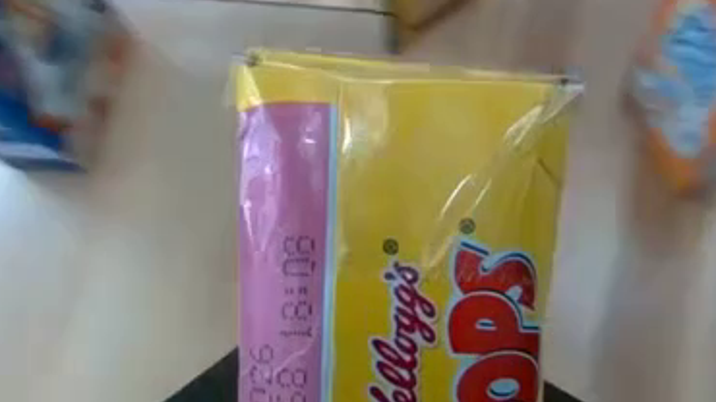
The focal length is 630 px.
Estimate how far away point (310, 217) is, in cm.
6.8
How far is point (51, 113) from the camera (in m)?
0.24
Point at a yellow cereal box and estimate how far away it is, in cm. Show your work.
Location: (403, 155)
Opposite edges: (240, 329), (540, 329)
Apparent span = 540 - 240 = 300 px
Actual span: about 3.3 cm
Depth = focal length * actual span / apparent span = 630 * 3.3 / 300 = 6.9 cm
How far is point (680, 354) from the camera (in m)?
0.33
